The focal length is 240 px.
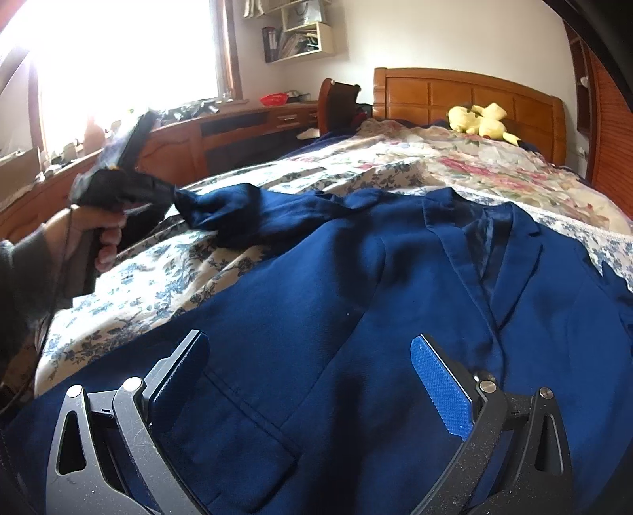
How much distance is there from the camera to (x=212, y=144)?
107.8cm

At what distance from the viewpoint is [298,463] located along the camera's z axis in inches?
3.49

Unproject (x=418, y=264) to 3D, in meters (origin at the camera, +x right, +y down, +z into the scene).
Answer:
(0.114, 0.001, 0.238)

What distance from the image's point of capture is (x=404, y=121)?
52.14 inches

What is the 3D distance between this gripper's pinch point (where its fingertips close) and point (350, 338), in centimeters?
3.7

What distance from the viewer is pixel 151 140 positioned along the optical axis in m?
0.80

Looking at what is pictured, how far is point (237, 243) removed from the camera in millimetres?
302

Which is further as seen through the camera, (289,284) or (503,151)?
(503,151)

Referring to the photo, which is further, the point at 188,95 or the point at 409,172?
the point at 188,95

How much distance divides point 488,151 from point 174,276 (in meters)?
1.38

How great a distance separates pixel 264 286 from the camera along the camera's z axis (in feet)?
0.71

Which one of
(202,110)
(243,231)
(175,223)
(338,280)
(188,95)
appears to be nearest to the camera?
(338,280)

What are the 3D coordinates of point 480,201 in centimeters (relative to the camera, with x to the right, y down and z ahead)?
(34.6, -12.5, 39.5)

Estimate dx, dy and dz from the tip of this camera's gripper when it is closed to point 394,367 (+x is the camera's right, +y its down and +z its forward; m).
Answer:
(0.050, 0.027, 0.003)

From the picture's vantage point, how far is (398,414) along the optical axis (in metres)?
0.11

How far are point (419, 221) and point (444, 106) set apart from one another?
1.51 metres

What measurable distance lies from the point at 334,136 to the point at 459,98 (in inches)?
38.33

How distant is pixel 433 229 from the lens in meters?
0.29

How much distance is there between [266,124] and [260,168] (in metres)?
0.85

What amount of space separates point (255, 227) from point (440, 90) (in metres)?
1.69

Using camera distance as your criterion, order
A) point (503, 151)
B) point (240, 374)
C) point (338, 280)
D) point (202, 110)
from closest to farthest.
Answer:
point (240, 374)
point (338, 280)
point (503, 151)
point (202, 110)

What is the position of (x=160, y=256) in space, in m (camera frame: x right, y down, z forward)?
(-0.224, -0.009, 0.316)

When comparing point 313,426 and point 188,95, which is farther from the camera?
point 188,95

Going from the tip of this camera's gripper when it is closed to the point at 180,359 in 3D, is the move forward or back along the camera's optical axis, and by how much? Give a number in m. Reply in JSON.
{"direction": "back", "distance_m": 0.045}

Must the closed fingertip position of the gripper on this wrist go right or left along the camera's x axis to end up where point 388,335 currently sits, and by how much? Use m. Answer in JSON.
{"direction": "right", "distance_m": 0.053}

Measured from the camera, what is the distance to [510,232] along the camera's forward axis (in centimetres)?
27.6

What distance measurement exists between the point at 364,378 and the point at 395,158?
31.10 inches
